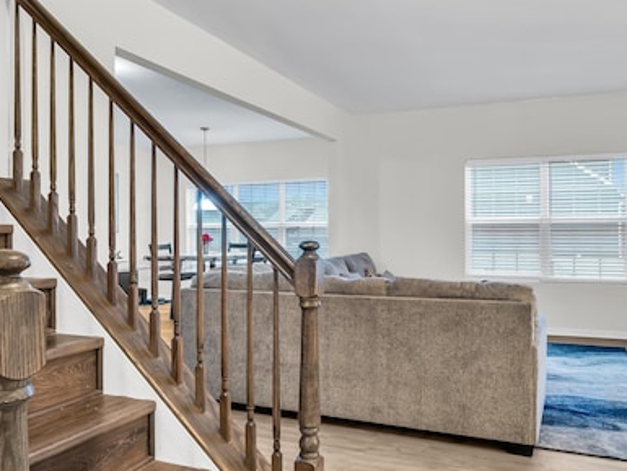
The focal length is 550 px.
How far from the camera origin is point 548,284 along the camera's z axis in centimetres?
608

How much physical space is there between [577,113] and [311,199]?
12.2 feet

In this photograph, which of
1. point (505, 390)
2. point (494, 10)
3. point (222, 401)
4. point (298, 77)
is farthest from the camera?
point (298, 77)

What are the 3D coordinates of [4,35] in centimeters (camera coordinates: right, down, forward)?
(-123, -79, 226)

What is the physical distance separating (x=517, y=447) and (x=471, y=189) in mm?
4065

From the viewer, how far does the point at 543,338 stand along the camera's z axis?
11.1 feet

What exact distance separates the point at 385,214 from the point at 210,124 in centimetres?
252

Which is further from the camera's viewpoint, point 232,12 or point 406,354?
point 232,12

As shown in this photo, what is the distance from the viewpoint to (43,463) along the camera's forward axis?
4.88 feet

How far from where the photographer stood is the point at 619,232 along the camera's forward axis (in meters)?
5.81

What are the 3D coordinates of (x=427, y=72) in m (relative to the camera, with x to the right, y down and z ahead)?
(1.06, -1.51, 5.15)

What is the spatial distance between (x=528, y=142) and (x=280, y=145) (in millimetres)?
3621

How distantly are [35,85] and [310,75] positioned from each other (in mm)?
3364

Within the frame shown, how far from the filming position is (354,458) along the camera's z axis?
2.82 meters

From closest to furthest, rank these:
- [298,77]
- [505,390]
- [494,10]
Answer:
[505,390] < [494,10] < [298,77]

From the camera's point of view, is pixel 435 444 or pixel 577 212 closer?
pixel 435 444

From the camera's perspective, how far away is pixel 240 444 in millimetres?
2001

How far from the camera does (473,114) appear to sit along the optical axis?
644 centimetres

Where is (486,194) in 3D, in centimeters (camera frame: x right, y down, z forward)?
(203, -47, 642)

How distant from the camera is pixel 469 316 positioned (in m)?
2.95

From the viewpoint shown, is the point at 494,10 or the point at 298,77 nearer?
the point at 494,10

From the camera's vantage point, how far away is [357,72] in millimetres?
5152

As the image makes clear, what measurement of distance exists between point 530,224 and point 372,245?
6.10ft
